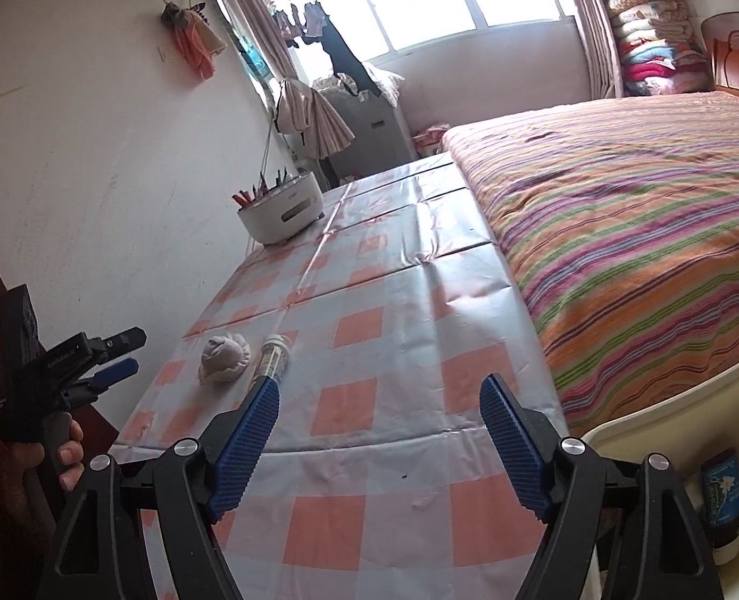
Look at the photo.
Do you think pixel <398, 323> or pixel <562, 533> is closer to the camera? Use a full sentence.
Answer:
Between pixel <398, 323> and pixel <562, 533>, the one closer to the camera is pixel <562, 533>.
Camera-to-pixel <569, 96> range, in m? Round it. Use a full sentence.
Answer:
The camera's distance to pixel <569, 96> comes out to 1.93 metres.
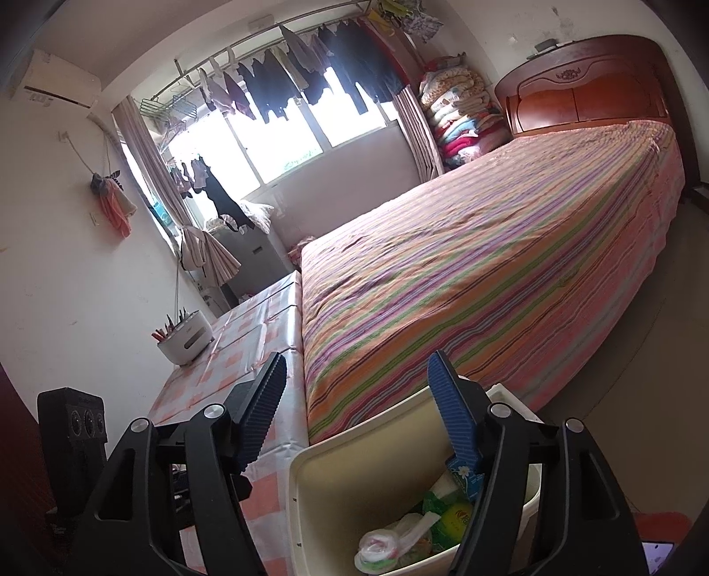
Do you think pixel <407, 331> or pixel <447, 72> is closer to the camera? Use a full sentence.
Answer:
Between pixel <407, 331> and pixel <447, 72>, the one closer to the camera is pixel <407, 331>.
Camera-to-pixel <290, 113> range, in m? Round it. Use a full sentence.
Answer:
The camera's distance to pixel <290, 113> comes out to 2.36 metres.
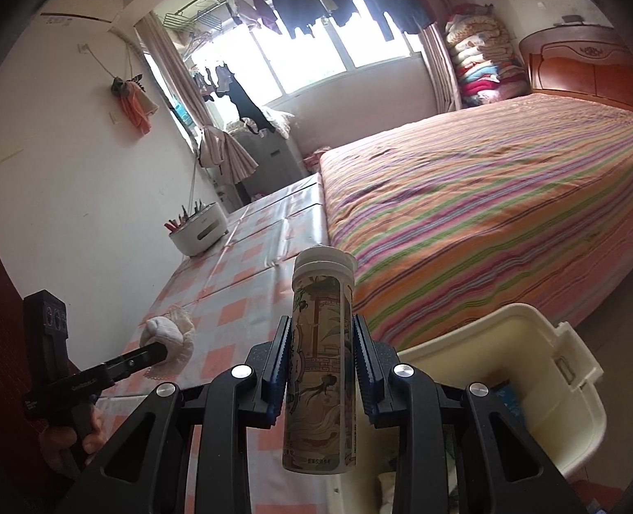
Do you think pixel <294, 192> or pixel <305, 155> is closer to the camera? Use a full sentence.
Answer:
Between pixel <294, 192> and pixel <305, 155>, the one closer to the camera is pixel <294, 192>.
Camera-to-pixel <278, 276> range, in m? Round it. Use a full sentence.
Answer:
The camera's distance to pixel <278, 276> comes out to 0.45 metres.
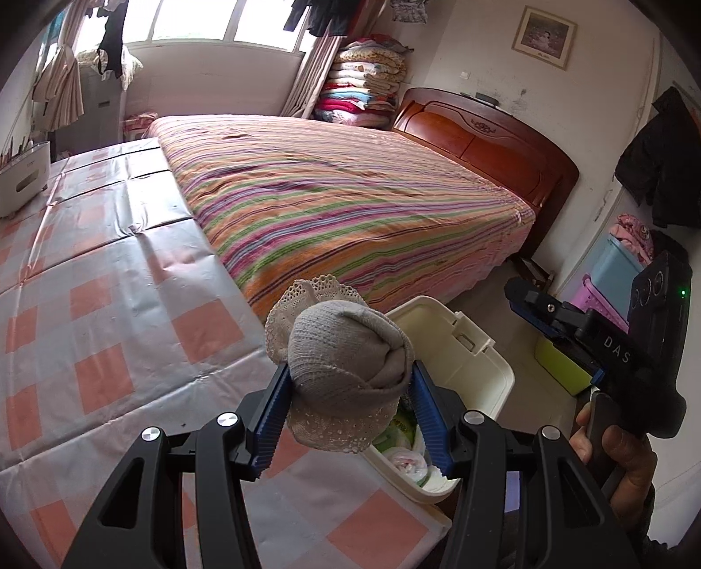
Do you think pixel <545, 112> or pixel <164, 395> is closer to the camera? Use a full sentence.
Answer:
Between pixel <545, 112> and pixel <164, 395>, the one closer to the camera is pixel <164, 395>.
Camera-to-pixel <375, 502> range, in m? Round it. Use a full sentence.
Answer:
The camera's distance to pixel <375, 502> comes out to 0.15 metres.
